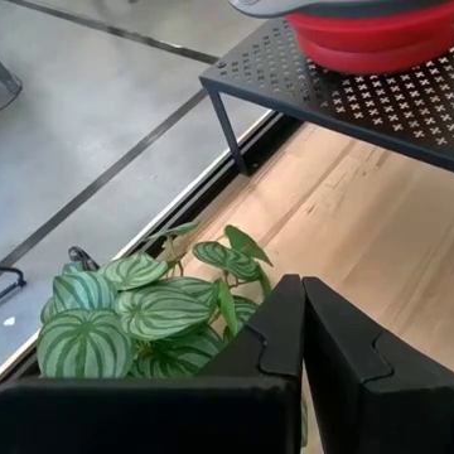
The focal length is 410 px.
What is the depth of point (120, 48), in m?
2.74
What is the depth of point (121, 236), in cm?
167.4
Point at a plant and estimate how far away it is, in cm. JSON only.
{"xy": [130, 314], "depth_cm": 24.2}
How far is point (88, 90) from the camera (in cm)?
250.2
